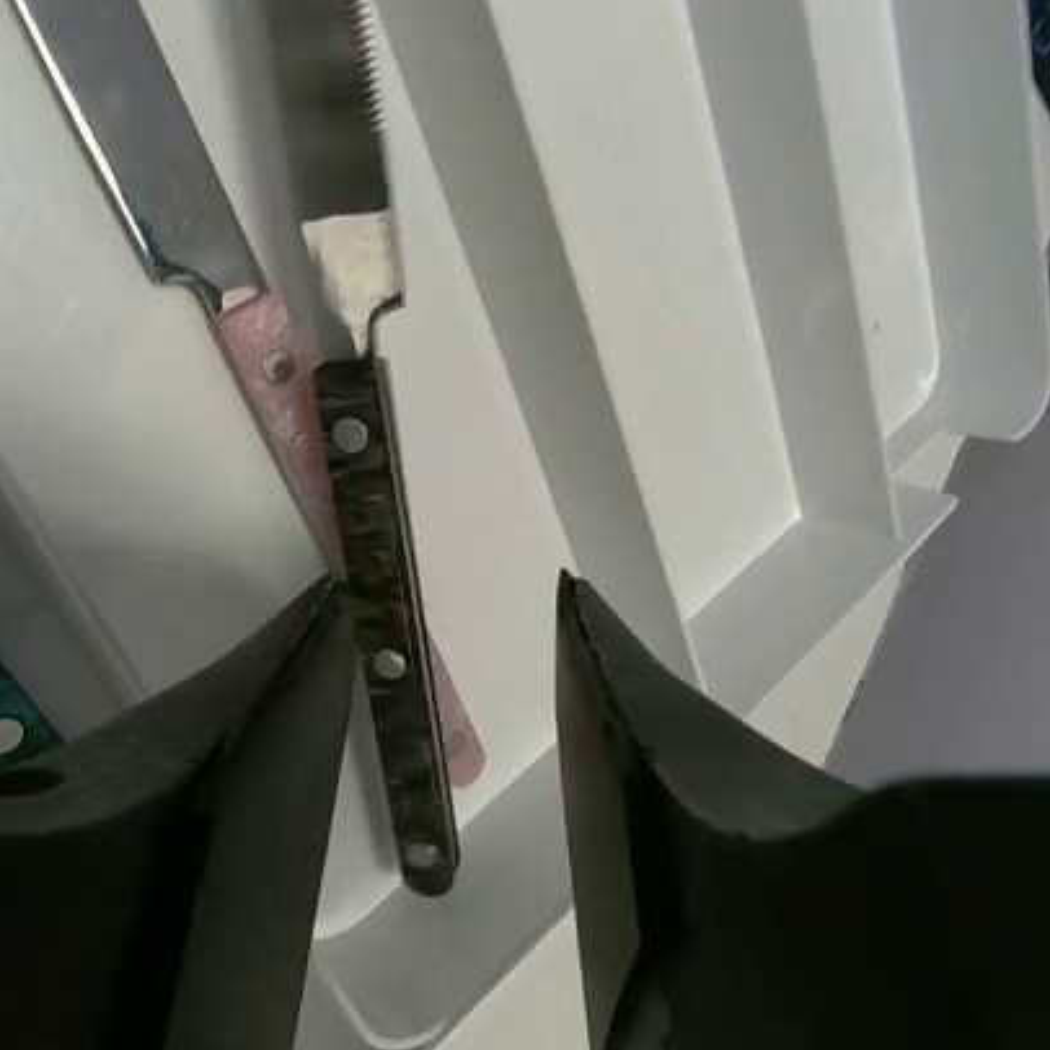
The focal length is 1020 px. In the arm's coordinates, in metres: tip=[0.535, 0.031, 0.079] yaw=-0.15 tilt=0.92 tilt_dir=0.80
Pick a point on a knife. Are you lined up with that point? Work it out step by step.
Knife: at (345, 407)
Spot straight below the gripper: (283, 532)
Gap right in the picture: about 0.000 m
Gap up in the picture: about 0.025 m
Picture right, in the arm's axes = (cos(yaw), sin(yaw)) = (cos(-0.15), sin(-0.15)) = (0.989, -0.149)
Picture up, in the arm's axes = (-sin(yaw), cos(yaw)) = (0.149, 0.989)
Move = gap right * picture right + gap up * picture up = 0.000 * (0.989, -0.149) + 0.025 * (0.149, 0.989) = (0.004, 0.025) m
Target = tip + move = (0.535, 0.031) + (0.004, 0.025) = (0.539, 0.056) m
Distance to move = sqrt(0.004^2 + 0.025^2) = 0.025 m
Lined up (within 0.02 m)? 0.025 >= 0.02, so no
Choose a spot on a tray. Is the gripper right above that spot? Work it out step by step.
Tray: at (805, 241)
Spot straight below the gripper: (283, 532)
Gap right in the picture: about 0.131 m
Gap up in the picture: about 0.058 m
Picture right, in the arm's axes = (cos(yaw), sin(yaw)) = (cos(-0.15), sin(-0.15)) = (0.989, -0.149)
Picture up, in the arm's axes = (-sin(yaw), cos(yaw)) = (0.149, 0.989)
Move = gap right * picture right + gap up * picture up = 0.131 * (0.989, -0.149) + 0.058 * (0.149, 0.989) = (0.138, 0.038) m
Target = tip + move = (0.535, 0.031) + (0.138, 0.038) = (0.673, 0.069) m
Distance to move = sqrt(0.138^2 + 0.038^2) = 0.143 m
Lined up (within 0.02 m)? 0.143 >= 0.02, so no
